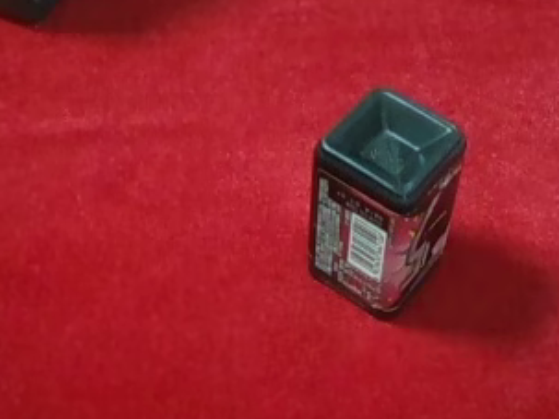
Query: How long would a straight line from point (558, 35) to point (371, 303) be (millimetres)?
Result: Estimated: 183 millimetres.
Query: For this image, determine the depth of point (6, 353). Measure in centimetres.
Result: Its depth is about 42.6 centimetres.
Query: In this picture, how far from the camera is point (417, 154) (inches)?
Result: Roughly 15.4 inches.
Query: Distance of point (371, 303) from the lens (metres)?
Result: That's 0.431 metres.
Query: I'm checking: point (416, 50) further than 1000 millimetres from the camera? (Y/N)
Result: N
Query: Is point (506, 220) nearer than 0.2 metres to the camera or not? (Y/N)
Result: N
